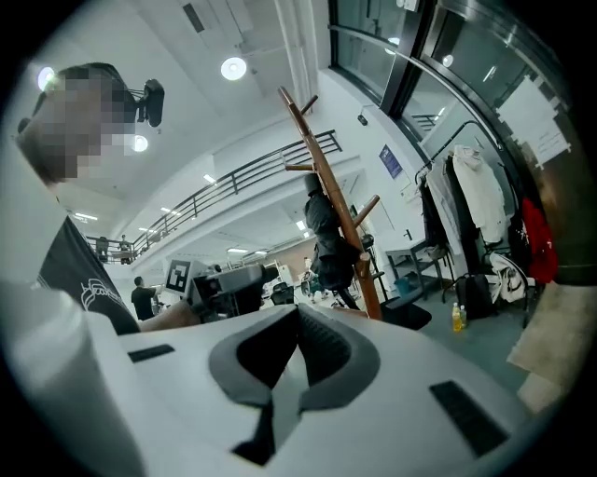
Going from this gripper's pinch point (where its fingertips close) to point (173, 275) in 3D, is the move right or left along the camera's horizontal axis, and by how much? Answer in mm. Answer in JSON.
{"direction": "left", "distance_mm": 206}

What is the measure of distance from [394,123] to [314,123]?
2.238 metres

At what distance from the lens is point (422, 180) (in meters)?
1.087

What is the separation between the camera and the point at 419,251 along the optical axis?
4.615ft

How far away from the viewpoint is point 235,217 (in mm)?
2688

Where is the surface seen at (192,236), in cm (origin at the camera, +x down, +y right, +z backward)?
(-0.3, -238.4, -275.5)

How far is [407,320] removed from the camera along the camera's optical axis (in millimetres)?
625

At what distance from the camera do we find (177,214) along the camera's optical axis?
3.224m

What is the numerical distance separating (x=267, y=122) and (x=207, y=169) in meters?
2.357

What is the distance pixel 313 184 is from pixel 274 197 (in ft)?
7.994

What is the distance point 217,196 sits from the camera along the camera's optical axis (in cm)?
305.5

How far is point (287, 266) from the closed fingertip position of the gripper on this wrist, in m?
5.640

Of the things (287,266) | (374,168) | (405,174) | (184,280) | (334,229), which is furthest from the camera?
(287,266)

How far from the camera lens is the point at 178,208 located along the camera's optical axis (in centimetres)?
319.8

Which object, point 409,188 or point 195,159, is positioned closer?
point 409,188

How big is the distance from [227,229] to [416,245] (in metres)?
3.511

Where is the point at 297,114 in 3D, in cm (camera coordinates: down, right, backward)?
(-38.4, -0.4, -36.1)

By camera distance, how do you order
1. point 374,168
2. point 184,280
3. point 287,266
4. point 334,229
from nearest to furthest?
point 184,280 < point 334,229 < point 374,168 < point 287,266

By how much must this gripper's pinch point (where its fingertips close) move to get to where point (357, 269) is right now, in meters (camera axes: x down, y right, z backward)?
(0.020, 0.137, -0.184)

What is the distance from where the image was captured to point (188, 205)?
310.8 cm

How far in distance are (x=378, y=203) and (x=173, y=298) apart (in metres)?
5.198

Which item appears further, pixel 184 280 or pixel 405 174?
pixel 405 174

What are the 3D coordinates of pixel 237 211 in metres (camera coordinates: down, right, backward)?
(-0.511, -1.229, -2.696)

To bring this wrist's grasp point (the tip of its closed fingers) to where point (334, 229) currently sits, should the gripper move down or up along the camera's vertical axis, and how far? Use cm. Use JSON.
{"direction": "up", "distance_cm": 6.8}

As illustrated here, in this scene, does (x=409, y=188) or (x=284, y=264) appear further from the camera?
(x=284, y=264)

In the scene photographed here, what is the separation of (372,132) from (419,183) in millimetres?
1060

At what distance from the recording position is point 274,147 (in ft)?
10.048
